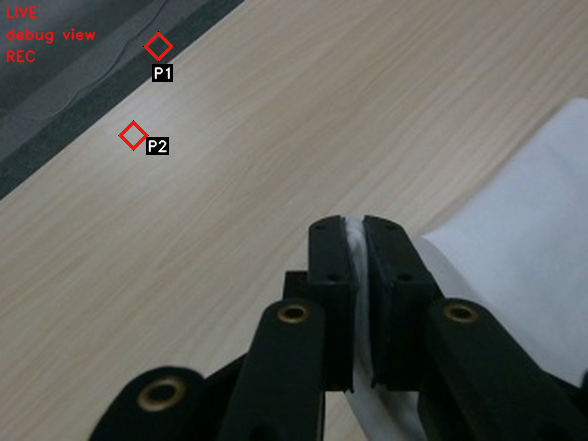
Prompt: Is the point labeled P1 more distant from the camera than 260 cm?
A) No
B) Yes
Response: A

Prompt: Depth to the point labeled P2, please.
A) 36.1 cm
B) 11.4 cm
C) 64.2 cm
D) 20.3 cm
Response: A

